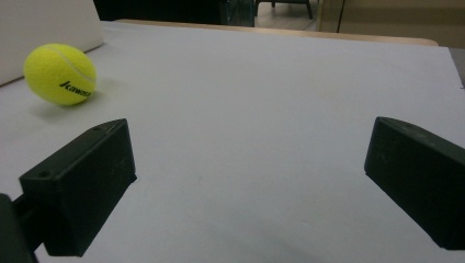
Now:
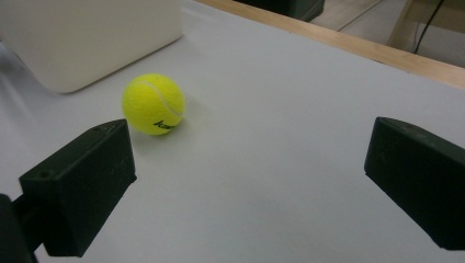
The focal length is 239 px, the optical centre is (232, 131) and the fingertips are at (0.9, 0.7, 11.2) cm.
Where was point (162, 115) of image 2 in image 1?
[67, 75]
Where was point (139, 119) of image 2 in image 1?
[42, 81]
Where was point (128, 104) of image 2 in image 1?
[29, 67]
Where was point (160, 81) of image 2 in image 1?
[63, 46]
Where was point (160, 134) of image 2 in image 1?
[71, 104]
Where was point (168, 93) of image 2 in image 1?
[72, 55]
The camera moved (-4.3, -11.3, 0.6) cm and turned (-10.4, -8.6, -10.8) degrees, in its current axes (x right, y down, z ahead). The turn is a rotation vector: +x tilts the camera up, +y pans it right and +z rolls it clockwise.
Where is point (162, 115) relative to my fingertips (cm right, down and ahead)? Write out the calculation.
Match in image 1: (67, 75)
Lens distortion: small
Without the rotation = (67, 75) rotated by (10.4, 8.6, 10.8) degrees = (123, 7)
Shift in y = 7 − 115 = -108 px
Pixels from centre = 7 − 131 = -124 px
Depth = (focal length × move down − pixels from centre × move ahead) / shift = (239 × (-11.3) − (-124) × 0.6) / (-108) = (-2700.7 − (-74.4)) / (-108) = -2626.3 / (-108) = 24.3 cm
Right of the camera = (x − centre x) × depth / focal length = (162 − 232) × 24.3 / 239 = -7.1 cm
Down from the camera = (y − centre y) × depth / focal length = (115 − 131) × 24.3 / 239 = -1.6 cm
From the fingertips = (right, down, depth) − fingertips = (-7.1, -1.6, 24.3) − (0.9, 0.7, 11.2) = (-8.0, -2.3, 13.1) cm
Is that point where the fingertips would close? no
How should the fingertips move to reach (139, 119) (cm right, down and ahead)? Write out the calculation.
Match in image 1: (42, 81)
Lens distortion: small
Without the rotation = (42, 81) rotated by (10.4, 8.6, 10.8) degrees = (100, 10)
Shift in y = 10 − 119 = -109 px
Pixels from centre = 10 − 131 = -121 px
Depth = (focal length × move down − pixels from centre × move ahead) / shift = (239 × (-11.3) − (-121) × 0.6) / (-109) = (-2700.7 − (-72.6)) / (-109) = -2628.1 / (-109) = 24.1 cm
Right of the camera = (x − centre x) × depth / focal length = (139 − 232) × 24.1 / 239 = -9.4 cm
Down from the camera = (y − centre y) × depth / focal length = (119 − 131) × 24.1 / 239 = -1.2 cm
From the fingertips = (right, down, depth) − fingertips = (-9.4, -1.2, 24.1) − (0.9, 0.7, 11.2) = (-10.3, -1.9, 12.9) cm
Is that point where the fingertips would close? no
